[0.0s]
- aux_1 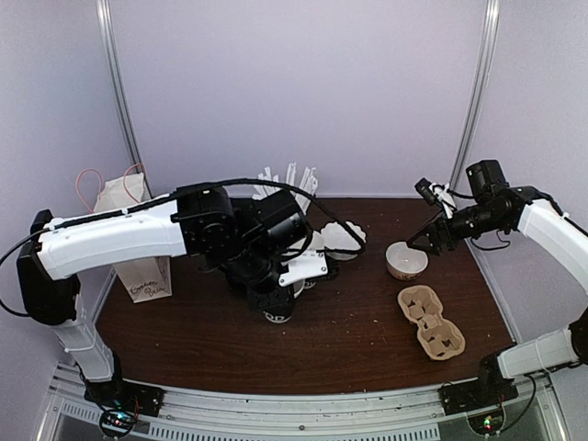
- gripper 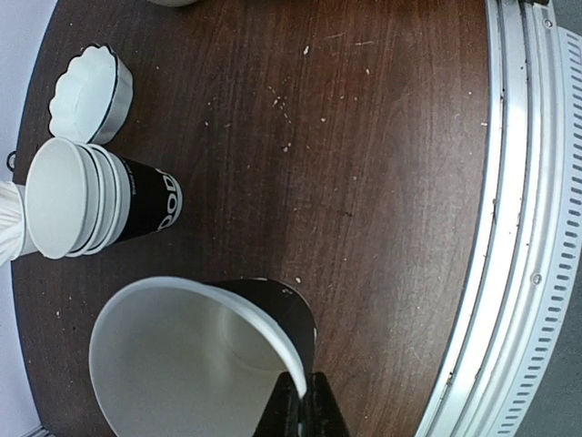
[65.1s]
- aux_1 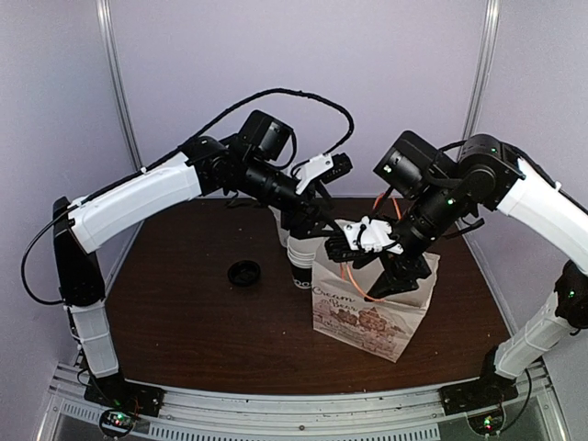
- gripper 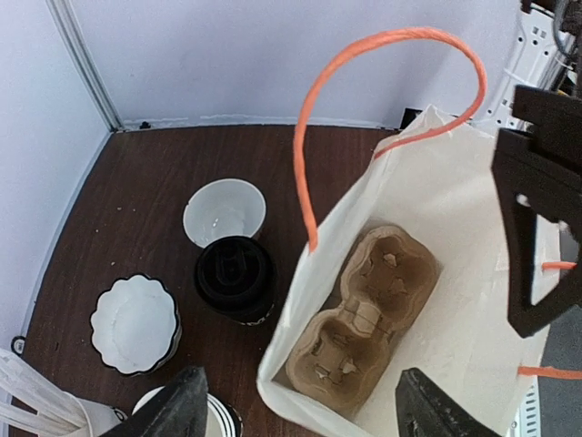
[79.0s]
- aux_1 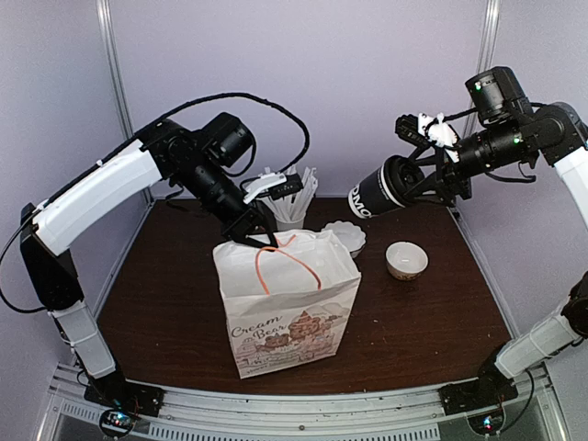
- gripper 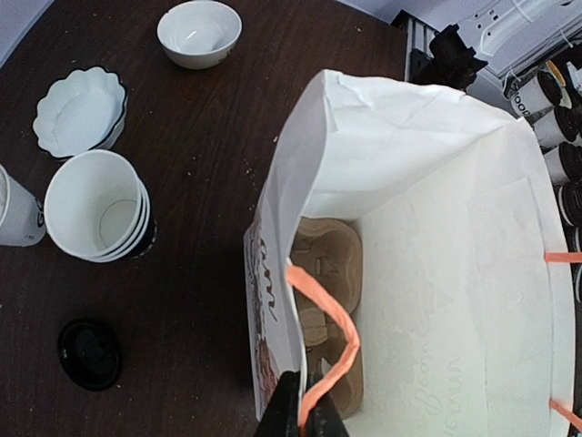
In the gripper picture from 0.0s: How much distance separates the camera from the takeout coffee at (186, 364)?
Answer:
13.2 cm.
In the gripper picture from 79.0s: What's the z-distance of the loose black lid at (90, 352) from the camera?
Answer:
28.6 cm.
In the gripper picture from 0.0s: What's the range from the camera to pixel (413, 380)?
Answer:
26.6 cm.
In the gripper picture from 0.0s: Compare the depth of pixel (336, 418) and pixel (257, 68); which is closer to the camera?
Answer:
Pixel (336, 418).
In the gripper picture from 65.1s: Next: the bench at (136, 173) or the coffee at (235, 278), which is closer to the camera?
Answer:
The coffee.
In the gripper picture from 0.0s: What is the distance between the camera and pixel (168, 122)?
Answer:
30.2 cm.
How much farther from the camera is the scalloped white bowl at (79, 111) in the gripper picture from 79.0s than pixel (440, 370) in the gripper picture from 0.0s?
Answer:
6.7 cm.
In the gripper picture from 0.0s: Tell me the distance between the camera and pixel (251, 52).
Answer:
27.9 cm.
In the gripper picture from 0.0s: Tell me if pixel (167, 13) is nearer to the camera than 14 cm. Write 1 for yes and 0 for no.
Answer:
0
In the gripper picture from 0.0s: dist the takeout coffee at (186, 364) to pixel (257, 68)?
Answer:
27.0 cm.
